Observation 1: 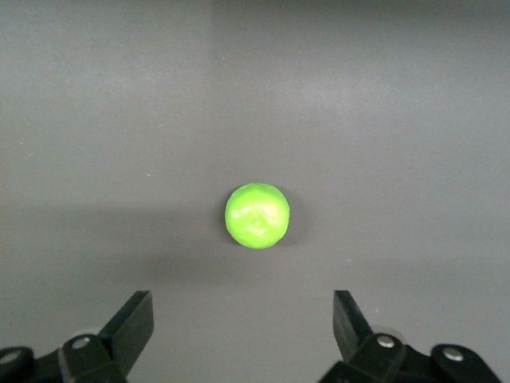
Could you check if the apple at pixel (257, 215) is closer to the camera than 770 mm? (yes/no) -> yes
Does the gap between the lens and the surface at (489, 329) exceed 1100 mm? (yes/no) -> no
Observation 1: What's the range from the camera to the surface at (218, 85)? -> The surface at (218, 85) lies at roughly 379 mm from the camera.
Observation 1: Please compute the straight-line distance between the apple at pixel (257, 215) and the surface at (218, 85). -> The Euclidean distance from the apple at pixel (257, 215) to the surface at (218, 85) measures 168 mm.
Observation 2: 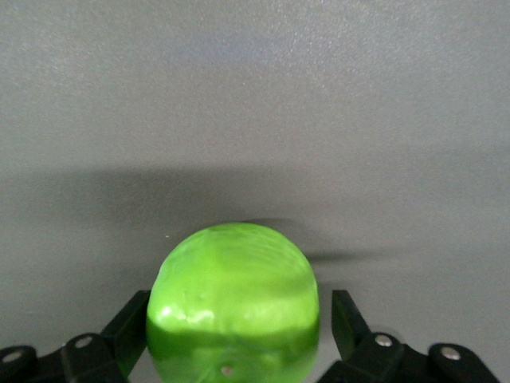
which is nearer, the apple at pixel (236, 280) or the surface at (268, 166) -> When the apple at pixel (236, 280) and the surface at (268, 166) are compared by distance to the camera, the closer is the apple at pixel (236, 280).
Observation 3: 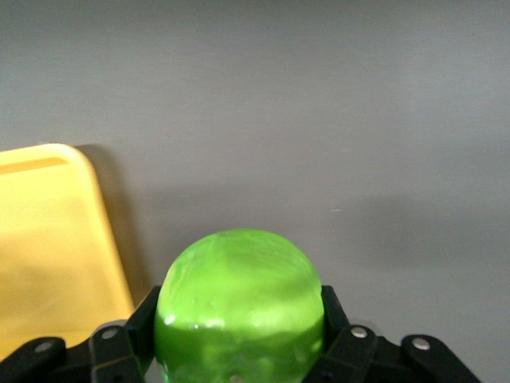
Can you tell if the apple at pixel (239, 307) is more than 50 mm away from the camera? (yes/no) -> yes
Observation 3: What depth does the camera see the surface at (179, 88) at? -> The z-distance from the camera to the surface at (179, 88) is 311 mm.
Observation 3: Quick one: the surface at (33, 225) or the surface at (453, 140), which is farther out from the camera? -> Out of the surface at (453, 140) and the surface at (33, 225), the one further from the camera is the surface at (33, 225).
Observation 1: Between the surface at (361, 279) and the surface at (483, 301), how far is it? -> Between the surface at (483, 301) and the surface at (361, 279), the distance is 184 mm.
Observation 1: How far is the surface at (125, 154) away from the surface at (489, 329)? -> The distance from the surface at (125, 154) to the surface at (489, 329) is 569 mm.
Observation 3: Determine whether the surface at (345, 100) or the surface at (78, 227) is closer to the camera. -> From the camera's viewpoint, the closer of the surface at (345, 100) and the surface at (78, 227) is the surface at (345, 100).
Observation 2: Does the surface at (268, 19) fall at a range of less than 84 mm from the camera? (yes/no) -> no
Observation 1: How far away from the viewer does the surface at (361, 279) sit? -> The surface at (361, 279) appears at a camera distance of 430 mm.
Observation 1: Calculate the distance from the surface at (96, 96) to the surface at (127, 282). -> The estimated distance from the surface at (127, 282) to the surface at (96, 96) is 249 mm.
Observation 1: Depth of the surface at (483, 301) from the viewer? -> The image puts the surface at (483, 301) at a depth of 439 mm.
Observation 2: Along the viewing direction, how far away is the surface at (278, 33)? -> The scene depth at the surface at (278, 33) is 145 mm.
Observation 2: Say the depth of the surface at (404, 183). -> In camera coordinates, the surface at (404, 183) has a depth of 163 mm.
